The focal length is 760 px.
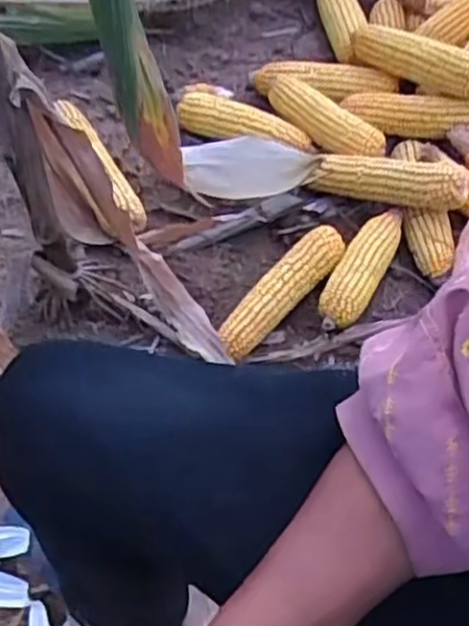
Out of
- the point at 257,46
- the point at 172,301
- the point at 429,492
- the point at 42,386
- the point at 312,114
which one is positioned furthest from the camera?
the point at 257,46

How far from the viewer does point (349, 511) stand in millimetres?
358

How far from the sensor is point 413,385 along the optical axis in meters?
0.347

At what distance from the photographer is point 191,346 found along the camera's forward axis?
909 millimetres

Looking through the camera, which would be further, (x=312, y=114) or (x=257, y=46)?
(x=257, y=46)

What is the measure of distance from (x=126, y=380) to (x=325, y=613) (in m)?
0.162

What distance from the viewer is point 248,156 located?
96.9cm

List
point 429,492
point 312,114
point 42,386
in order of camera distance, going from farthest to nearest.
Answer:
point 312,114 > point 42,386 > point 429,492

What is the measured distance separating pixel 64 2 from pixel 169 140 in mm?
740

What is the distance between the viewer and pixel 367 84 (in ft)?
3.571

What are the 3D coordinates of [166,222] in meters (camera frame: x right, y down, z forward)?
(-0.090, -0.118, 1.037)

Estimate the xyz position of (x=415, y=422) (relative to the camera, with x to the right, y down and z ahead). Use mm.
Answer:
(83, 50, 344)

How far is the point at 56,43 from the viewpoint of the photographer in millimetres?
1187

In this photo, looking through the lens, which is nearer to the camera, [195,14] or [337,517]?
[337,517]

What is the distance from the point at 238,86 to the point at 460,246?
430 mm

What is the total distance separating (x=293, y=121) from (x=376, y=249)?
0.231m

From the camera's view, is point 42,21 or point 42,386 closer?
point 42,386

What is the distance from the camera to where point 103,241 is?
3.298 ft

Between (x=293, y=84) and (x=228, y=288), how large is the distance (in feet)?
1.021

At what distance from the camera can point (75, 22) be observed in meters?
1.168

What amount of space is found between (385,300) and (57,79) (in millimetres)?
585

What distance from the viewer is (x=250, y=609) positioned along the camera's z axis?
349mm

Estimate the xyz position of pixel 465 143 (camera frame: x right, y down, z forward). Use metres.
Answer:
(0.299, -0.216, 1.009)
